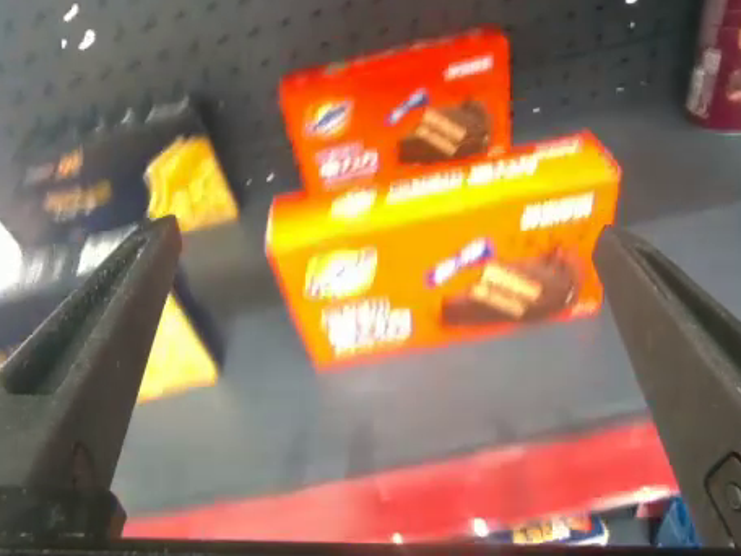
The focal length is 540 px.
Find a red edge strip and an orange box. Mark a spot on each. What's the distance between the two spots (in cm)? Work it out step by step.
Red edge strip: pixel (504, 485), depth: about 26.5 cm
Orange box: pixel (436, 257), depth: about 27.3 cm
Offset across the image: about 11.9 cm
Depth offset = 27.3 - 26.5 = 0.8 cm
Straight-line distance = sqrt(offset across the image^2 + depth offset^2) = sqrt(11.9^2 + 0.8^2) = 11.9 cm
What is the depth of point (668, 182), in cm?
39.1
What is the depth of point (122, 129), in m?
0.417
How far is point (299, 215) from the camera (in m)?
0.275
